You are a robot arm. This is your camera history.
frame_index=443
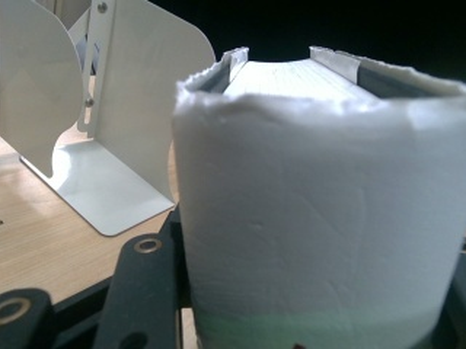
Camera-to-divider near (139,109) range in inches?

12.9 in.

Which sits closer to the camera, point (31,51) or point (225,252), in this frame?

Point (225,252).

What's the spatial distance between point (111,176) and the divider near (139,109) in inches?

3.0 in.

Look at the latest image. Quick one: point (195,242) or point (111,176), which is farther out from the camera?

Point (111,176).

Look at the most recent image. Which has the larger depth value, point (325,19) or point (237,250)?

Point (325,19).

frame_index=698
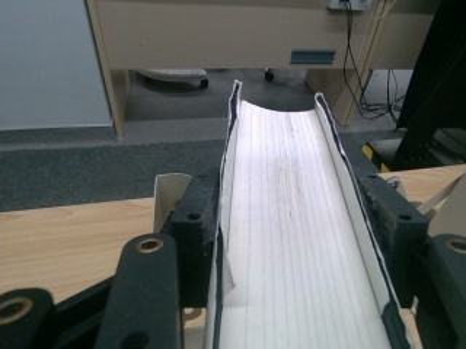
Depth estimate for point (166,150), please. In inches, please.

58.3 in.

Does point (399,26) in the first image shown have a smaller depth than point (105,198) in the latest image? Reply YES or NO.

YES.

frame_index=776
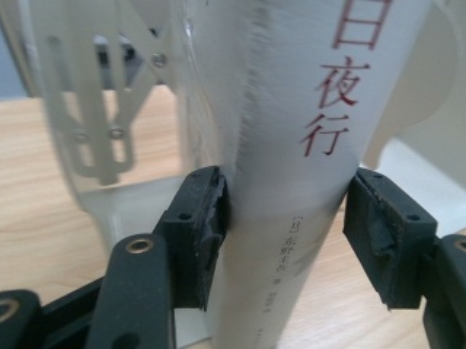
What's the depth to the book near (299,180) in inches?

3.2 in.

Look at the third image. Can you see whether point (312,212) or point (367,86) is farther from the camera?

Point (312,212).

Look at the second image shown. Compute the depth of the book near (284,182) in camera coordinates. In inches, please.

4.4 in.

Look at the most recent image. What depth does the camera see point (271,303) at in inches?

4.8 in.

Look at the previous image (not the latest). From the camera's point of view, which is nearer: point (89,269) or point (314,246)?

Point (314,246).

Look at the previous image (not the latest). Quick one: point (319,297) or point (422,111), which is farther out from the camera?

Point (422,111).

